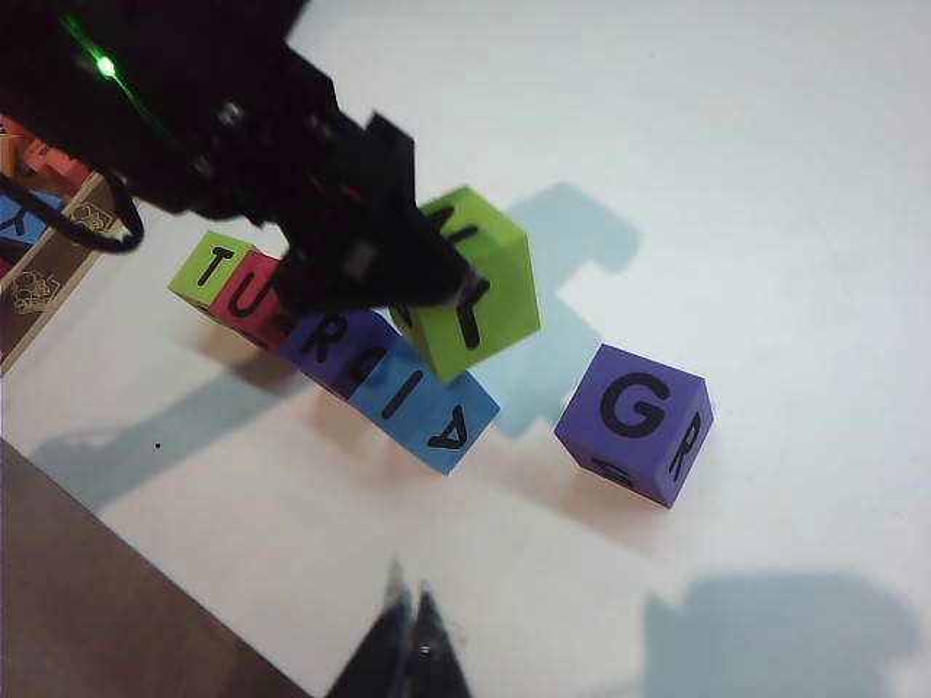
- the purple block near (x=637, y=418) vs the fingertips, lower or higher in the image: higher
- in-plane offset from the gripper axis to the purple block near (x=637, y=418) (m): right by 0.078 and down by 0.099
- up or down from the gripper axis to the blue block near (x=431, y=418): down
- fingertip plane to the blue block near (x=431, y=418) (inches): 8.8
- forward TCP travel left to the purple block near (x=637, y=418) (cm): 17.3
